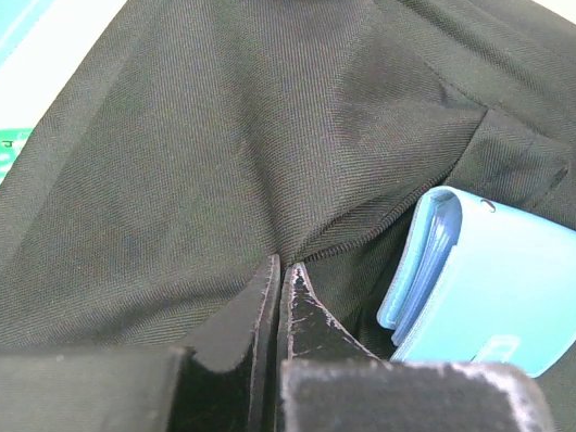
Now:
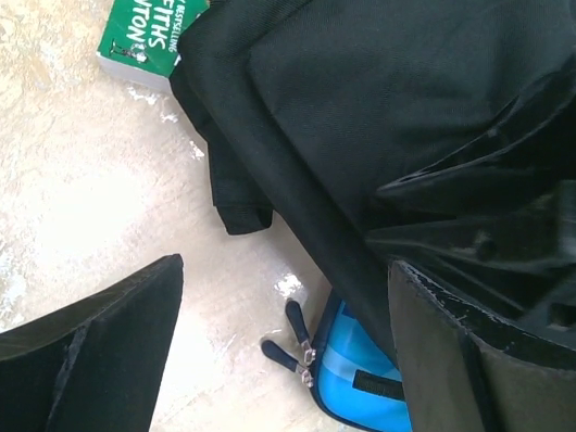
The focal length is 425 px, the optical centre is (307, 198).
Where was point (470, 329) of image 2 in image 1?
on the gripper
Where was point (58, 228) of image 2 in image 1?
out of view
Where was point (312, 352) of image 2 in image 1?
out of view
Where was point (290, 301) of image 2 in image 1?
out of view
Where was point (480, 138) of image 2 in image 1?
moved
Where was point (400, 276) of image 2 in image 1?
on the gripper
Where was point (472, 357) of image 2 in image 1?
on the gripper
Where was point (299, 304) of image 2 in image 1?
out of view
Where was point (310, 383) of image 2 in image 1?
out of view
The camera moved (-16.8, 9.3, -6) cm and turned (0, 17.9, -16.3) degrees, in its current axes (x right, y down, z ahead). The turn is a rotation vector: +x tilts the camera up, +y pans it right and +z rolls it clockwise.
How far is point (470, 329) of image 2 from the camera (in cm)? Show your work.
Match in image 1: it moves with the camera, so can't triangulate
Depth ≈ 8.7 cm
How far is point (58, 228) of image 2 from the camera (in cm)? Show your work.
Match in image 1: out of view, so can't triangulate
Depth ≈ 26.8 cm
